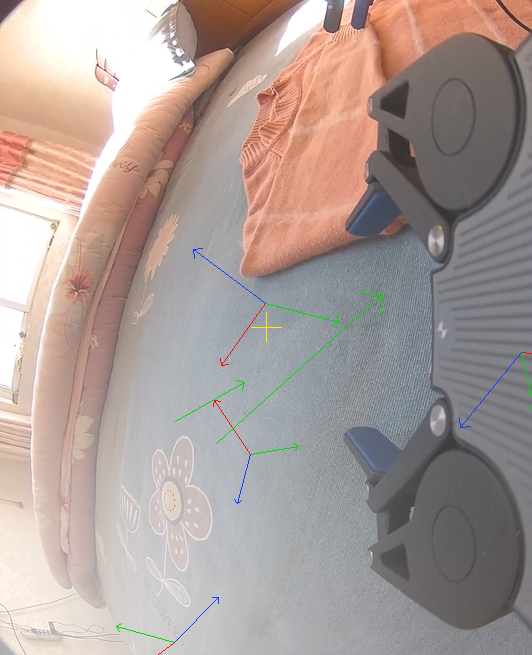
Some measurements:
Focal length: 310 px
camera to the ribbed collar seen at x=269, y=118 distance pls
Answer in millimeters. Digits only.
353
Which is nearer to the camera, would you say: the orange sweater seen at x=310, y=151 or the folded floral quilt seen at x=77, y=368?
orange sweater
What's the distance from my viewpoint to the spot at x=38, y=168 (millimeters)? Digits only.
1431
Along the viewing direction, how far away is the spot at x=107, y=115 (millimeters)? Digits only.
1442
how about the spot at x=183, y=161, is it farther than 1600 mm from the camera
no
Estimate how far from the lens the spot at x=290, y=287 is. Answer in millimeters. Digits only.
245
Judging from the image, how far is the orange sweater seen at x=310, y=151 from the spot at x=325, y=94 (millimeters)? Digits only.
102
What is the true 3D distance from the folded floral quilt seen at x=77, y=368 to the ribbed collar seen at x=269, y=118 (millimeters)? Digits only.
691
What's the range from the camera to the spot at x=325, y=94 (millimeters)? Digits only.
271
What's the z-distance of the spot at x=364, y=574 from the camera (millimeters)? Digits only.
131
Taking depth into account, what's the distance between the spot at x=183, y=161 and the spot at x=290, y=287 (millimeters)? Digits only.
650
